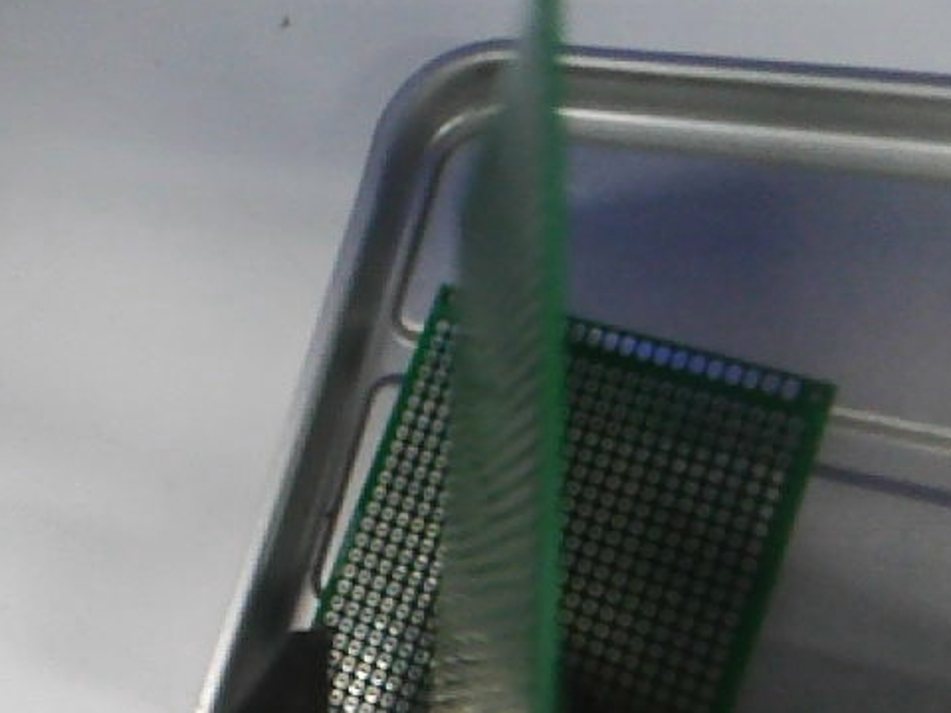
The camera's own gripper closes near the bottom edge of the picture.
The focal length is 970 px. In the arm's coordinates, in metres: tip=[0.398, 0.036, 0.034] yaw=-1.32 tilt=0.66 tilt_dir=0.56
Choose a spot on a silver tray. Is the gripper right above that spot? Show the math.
Silver tray: pixel (813, 222)
Going straight down, the gripper lands at: (451, 696)
Offset right in the picture ≈ 0.056 m
Offset up in the picture ≈ 0.066 m
Picture right, in the arm's axes = (cos(yaw), sin(yaw)) = (cos(-1.32), sin(-1.32)) = (0.248, -0.969)
Picture up, in the arm's axes = (-sin(yaw), cos(yaw)) = (0.969, 0.248)
Move = offset right · picture right + offset up · picture up = 0.056 · (0.248, -0.969) + 0.066 · (0.969, 0.248) = (0.078, -0.038) m
Goal = tip + move = (0.398, 0.036) + (0.078, -0.038) = (0.476, -0.002) m
Length of the move = √(0.078² + (-0.038)²) = 0.087 m
Lined up (within 0.02 m)? 0.087 ≥ 0.02, so no
